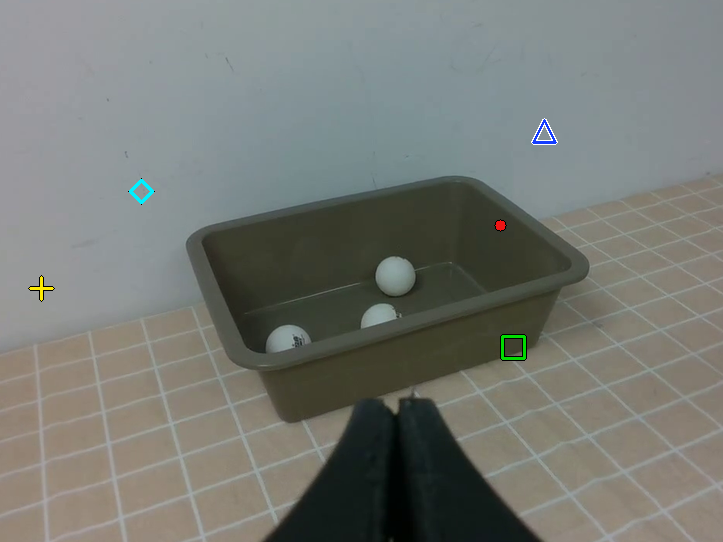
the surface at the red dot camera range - 674 millimeters.
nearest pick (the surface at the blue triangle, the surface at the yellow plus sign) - The surface at the yellow plus sign.
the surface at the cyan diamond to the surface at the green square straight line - 363 millimeters.
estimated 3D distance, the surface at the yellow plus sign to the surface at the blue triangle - 541 millimeters.
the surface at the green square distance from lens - 611 millimeters.
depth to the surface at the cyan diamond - 640 millimeters.
